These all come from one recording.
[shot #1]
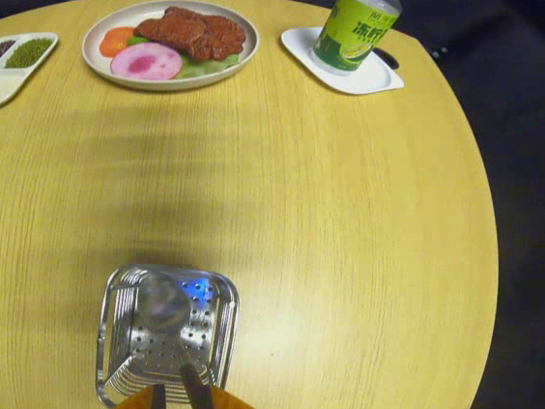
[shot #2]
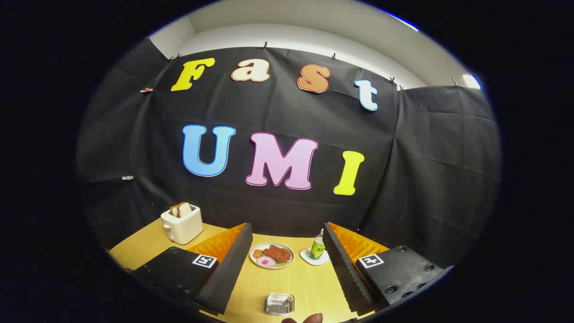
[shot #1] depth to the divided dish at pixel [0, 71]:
10.6 in
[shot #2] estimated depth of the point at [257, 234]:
29.4 in
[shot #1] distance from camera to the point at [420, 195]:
13.1 in
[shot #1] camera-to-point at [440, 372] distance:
10.8 in
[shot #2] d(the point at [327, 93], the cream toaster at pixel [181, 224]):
42.3 in
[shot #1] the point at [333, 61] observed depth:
13.3 in
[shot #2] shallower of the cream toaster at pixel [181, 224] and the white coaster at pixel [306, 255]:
the cream toaster
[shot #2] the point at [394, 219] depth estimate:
28.1 in
